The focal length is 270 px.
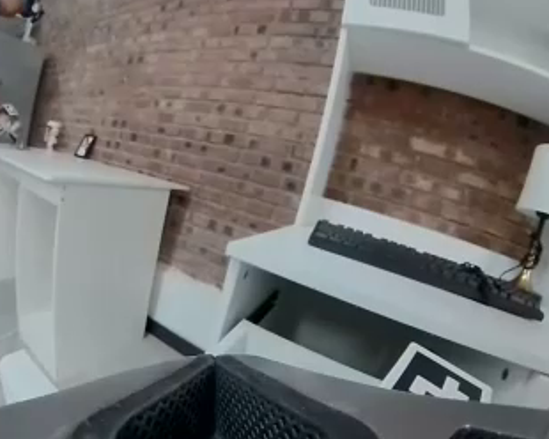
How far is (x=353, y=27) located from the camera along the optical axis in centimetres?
58.7

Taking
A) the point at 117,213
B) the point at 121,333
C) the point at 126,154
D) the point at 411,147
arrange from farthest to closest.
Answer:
the point at 126,154 → the point at 121,333 → the point at 411,147 → the point at 117,213

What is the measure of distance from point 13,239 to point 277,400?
166.8 centimetres

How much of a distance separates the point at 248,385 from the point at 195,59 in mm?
1286

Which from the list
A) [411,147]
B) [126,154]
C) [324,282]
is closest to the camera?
[324,282]

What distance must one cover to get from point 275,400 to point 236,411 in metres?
0.03

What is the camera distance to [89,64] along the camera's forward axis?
4.178 feet

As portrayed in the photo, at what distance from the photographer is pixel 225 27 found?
100.7 cm

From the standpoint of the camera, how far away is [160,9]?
1098 millimetres

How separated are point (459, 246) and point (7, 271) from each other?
2023mm

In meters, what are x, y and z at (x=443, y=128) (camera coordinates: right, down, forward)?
(0.556, -0.289, 0.820)

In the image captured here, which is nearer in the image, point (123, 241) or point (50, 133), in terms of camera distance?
point (123, 241)

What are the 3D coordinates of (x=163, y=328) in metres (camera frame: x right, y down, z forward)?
(-0.501, 0.519, 1.127)

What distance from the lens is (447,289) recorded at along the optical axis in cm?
40.4

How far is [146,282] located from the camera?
39.61 inches

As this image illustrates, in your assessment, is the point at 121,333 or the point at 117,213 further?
the point at 121,333

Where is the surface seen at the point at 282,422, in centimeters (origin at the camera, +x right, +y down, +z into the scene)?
(0.5, 5.9, 6.8)

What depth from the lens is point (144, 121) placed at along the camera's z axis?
45.67 inches

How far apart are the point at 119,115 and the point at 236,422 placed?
1.51 metres

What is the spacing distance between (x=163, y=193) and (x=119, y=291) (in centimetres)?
41.5

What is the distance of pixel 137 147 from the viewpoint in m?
1.18

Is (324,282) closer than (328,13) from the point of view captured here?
Yes

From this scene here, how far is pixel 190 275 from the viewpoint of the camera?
44.18 inches
